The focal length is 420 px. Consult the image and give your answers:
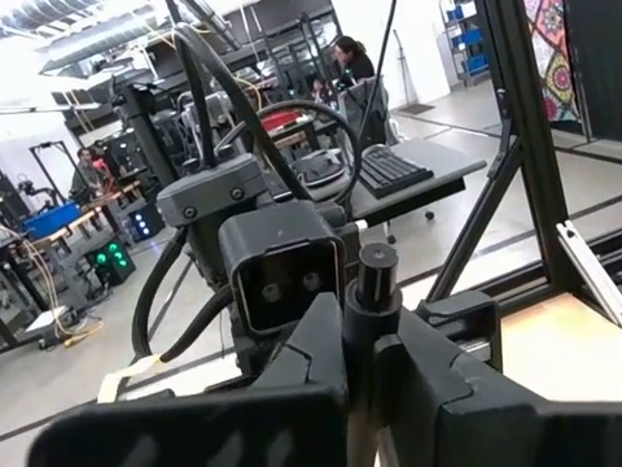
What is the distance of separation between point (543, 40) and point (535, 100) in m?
3.589

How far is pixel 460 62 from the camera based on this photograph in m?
5.412

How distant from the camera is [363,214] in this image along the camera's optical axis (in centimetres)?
105.1

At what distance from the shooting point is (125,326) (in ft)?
11.697

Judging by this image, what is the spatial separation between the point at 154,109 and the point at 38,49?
4.814 meters

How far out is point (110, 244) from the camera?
4876mm

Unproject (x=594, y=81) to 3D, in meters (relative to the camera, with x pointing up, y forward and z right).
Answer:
(1.149, 3.061, 2.137)

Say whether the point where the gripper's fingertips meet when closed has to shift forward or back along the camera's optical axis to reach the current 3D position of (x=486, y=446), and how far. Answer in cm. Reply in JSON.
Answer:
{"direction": "back", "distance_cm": 6.3}

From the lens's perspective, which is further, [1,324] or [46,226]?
[46,226]

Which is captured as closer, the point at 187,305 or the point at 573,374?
the point at 573,374

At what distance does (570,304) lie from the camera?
1.830ft

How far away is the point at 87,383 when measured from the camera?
288.2 centimetres

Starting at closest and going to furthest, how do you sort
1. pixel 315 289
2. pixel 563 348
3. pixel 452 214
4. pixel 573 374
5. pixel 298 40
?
pixel 315 289, pixel 573 374, pixel 563 348, pixel 452 214, pixel 298 40

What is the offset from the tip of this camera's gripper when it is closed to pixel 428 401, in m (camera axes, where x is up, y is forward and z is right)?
(-0.006, -0.045, 0.004)

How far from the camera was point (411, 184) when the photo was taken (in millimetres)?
1061

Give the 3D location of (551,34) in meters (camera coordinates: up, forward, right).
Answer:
(1.581, 3.241, 1.910)

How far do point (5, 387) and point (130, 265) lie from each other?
6.072 feet

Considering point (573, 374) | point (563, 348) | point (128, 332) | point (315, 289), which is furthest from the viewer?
point (128, 332)

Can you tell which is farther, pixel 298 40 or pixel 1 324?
pixel 298 40

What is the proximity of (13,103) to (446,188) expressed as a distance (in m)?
5.350

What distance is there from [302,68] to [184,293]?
275.7 centimetres

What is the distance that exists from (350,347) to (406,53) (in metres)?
5.888

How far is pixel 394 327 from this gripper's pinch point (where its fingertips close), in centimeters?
3.0

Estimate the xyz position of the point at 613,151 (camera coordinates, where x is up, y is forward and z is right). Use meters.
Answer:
(0.620, 3.046, 2.279)

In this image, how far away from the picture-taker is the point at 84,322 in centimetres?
397.6

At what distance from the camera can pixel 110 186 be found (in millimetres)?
5219

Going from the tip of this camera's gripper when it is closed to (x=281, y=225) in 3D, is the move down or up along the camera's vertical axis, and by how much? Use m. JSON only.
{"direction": "up", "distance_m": 0.024}
